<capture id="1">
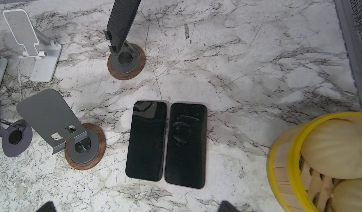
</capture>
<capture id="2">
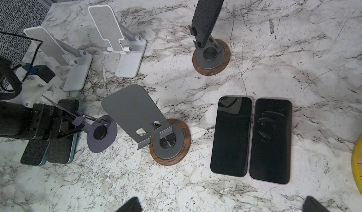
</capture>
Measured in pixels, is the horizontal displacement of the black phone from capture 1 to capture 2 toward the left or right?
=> right
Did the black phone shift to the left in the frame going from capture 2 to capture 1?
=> yes
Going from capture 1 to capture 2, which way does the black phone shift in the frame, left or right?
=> right
